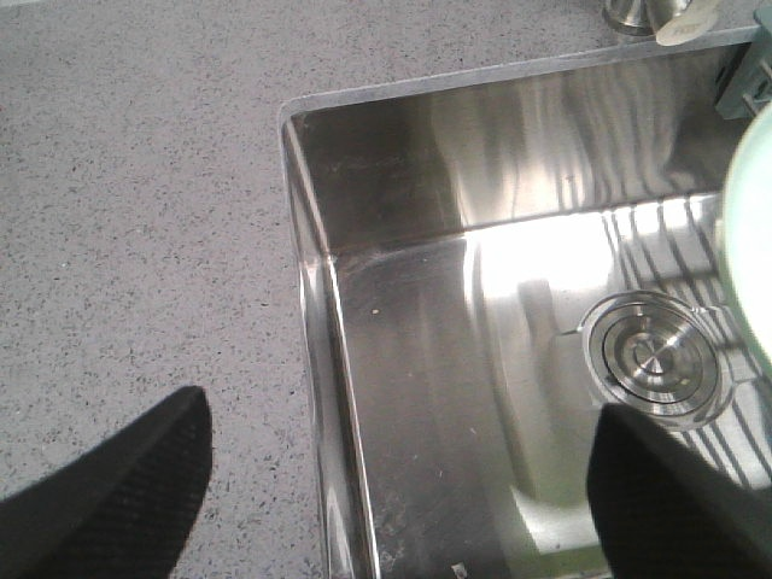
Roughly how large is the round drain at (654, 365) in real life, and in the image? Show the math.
True size ≈ 11.5 cm
Opposite edges: (620, 296), (679, 415)
Size in the image = √((679 - 620)² + (415 - 296)²) = 133 px
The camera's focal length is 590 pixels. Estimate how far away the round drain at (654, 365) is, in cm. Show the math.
Distance from the camera = focal length × true size / size in the image = 590 × 11.5 / 133 = 51.0 cm
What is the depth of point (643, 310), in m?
0.549
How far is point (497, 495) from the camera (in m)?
0.466
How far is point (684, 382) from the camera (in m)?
0.511
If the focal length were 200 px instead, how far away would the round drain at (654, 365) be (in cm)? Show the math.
Distance from the camera = focal length × true size / size in the image = 200 × 11.5 / 133 = 17.3 cm
